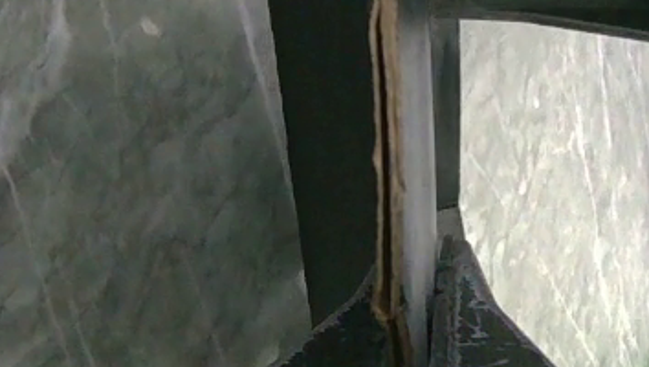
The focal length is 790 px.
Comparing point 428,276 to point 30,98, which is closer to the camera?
point 428,276

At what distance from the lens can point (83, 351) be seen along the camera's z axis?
0.611ft

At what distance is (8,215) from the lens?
177 millimetres

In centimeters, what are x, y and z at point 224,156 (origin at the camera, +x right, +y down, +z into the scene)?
(-2.6, -0.7, 22.3)

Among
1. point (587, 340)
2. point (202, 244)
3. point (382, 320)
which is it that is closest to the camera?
point (382, 320)

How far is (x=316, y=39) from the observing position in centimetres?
17.2

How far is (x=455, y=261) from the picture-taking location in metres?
0.125

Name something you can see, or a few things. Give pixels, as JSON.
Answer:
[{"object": "brown-edged cardboard wall", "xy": [389, 79]}]

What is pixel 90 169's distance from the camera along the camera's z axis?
19.3 centimetres

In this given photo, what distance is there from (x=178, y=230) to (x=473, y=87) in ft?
0.551

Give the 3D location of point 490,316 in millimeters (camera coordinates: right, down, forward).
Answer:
(21, 17, 100)

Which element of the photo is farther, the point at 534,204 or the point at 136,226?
the point at 534,204

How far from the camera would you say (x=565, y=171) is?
0.396m

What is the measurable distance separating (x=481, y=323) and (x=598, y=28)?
150mm

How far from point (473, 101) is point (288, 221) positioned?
12.7 cm

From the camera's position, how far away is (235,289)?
22.1cm

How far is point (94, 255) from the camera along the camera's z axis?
19.1 cm

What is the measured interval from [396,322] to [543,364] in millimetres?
18
